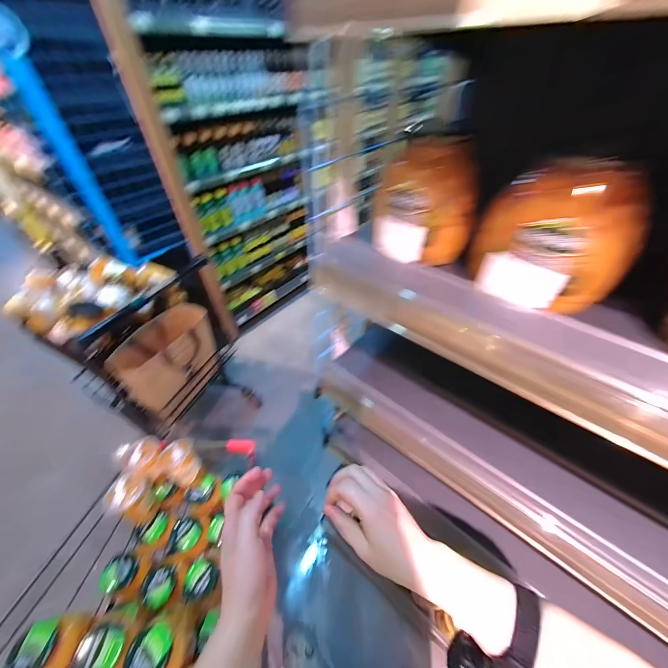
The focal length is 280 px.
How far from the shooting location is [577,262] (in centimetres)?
23.3

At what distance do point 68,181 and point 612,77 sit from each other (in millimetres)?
1741

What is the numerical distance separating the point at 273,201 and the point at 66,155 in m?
1.108

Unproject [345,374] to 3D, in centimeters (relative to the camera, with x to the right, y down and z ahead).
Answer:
(2.2, 8.0, 55.7)

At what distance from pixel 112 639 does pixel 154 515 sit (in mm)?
286

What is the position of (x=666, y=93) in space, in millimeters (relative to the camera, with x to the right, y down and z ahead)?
(475, -343, 405)

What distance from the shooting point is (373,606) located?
1.214m

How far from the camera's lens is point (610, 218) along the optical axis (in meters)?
0.221

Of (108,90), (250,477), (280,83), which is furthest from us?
(280,83)

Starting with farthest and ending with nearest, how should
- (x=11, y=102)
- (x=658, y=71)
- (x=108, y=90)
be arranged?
(x=108, y=90) > (x=11, y=102) > (x=658, y=71)

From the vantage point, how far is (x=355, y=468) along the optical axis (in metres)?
0.333

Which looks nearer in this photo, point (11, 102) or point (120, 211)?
point (11, 102)

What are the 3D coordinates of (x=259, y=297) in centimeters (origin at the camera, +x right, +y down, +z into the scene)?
(-64.9, -31.5, 245.8)

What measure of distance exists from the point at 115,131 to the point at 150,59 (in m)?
0.359

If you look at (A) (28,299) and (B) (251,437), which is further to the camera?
(B) (251,437)

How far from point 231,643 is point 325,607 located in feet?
4.340

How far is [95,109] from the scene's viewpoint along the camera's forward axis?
3.794ft

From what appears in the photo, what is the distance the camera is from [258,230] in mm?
2134

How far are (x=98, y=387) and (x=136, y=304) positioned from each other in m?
0.936

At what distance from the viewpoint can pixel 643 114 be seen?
431mm

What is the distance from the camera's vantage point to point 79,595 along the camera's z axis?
0.707 m

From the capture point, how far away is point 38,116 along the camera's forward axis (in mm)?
1027

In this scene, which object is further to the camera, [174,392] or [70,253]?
[70,253]
